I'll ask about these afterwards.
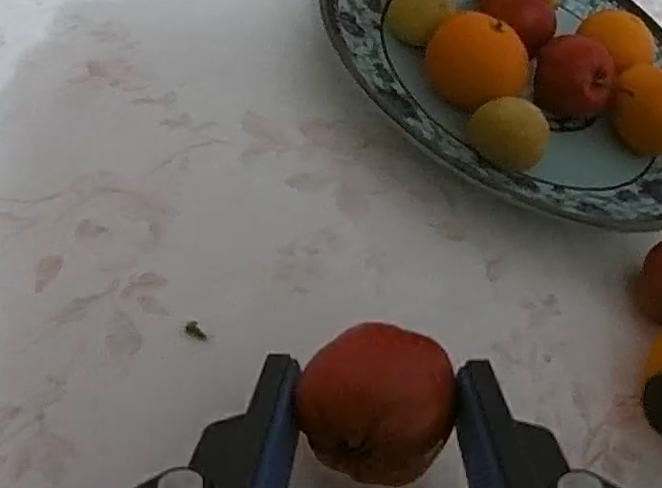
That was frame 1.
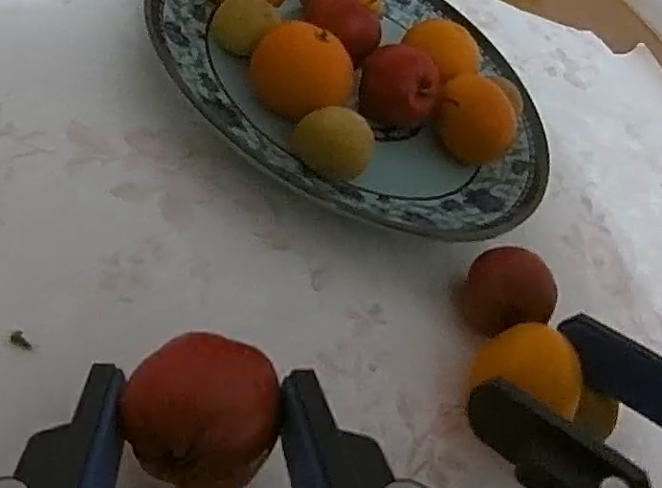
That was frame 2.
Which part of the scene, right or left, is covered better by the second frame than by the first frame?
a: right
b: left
a
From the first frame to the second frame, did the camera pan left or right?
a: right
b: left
a
